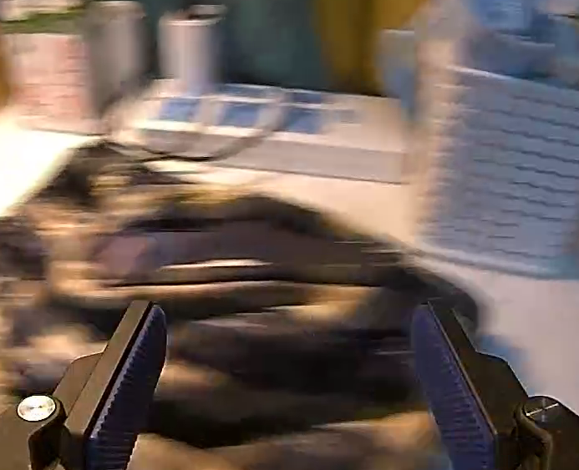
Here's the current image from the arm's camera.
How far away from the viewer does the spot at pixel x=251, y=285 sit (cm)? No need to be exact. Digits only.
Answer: 24
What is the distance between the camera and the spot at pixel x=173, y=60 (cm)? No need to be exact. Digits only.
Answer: 34
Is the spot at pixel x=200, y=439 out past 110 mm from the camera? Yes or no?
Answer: Yes
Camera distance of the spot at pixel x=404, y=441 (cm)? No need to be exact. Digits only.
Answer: 18
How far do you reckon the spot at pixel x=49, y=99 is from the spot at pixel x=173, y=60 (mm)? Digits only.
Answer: 97
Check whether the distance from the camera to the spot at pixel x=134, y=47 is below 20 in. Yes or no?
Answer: Yes
